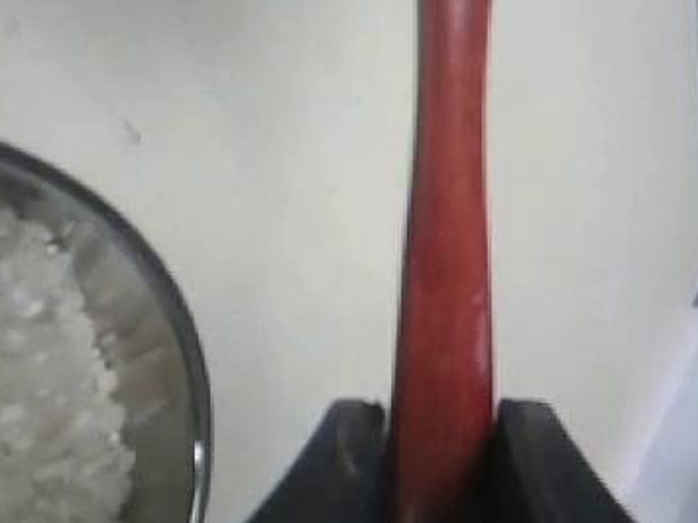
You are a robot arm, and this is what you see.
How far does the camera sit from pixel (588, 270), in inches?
Measured from the camera, pixel (588, 270) is 19.0 in away.
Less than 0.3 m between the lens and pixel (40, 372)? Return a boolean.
true
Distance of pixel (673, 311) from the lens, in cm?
Pixel (673, 311) appears at a camera distance of 65.7 cm.
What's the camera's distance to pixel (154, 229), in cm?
In this image, the depth of pixel (154, 229) is roughly 22.7 cm.
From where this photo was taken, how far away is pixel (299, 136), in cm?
The camera sees pixel (299, 136) at a depth of 25.8 cm.
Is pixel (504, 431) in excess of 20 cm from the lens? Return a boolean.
false
